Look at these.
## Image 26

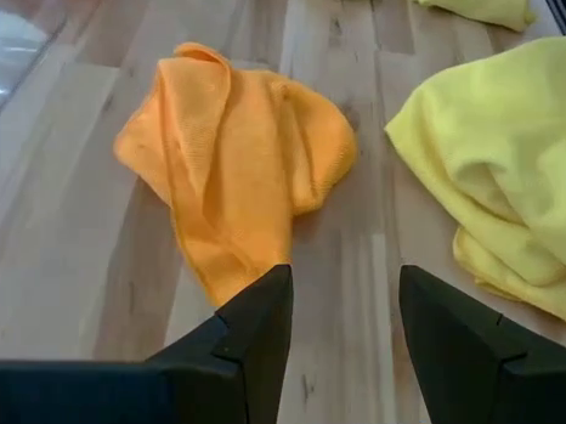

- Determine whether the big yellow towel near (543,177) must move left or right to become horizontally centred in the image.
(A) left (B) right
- A
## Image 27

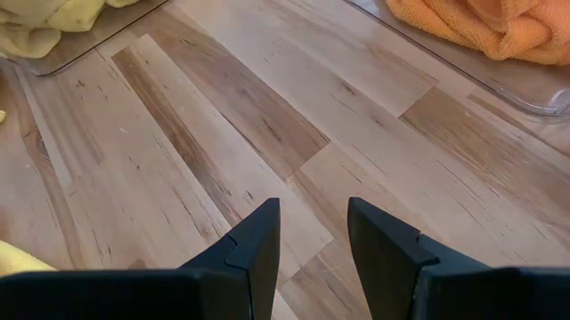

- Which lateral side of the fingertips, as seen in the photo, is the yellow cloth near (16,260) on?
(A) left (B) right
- A
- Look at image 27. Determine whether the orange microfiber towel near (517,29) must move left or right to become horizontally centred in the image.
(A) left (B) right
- A
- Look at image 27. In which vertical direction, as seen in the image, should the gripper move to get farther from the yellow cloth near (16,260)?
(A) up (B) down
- A
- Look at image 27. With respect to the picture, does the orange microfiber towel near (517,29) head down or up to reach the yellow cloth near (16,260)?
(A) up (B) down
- B
